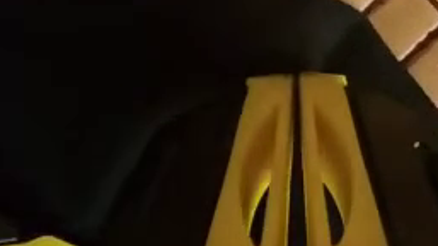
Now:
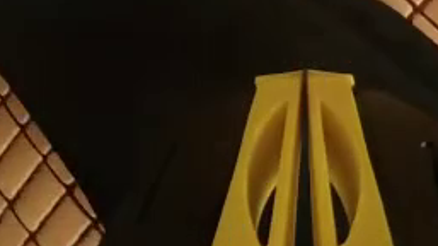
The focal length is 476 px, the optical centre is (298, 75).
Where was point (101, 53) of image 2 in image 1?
[35, 46]
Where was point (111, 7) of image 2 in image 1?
out of view
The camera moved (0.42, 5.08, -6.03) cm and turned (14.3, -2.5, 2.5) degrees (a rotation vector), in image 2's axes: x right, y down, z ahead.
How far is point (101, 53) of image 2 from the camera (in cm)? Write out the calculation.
Same point in image 1: (35, 46)
Lens distortion: too large to triangulate
Depth by eye ≈ 24.7 cm
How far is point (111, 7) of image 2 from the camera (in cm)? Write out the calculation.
Same point in image 1: out of view, so can't triangulate
Depth by eye ≈ 24.9 cm
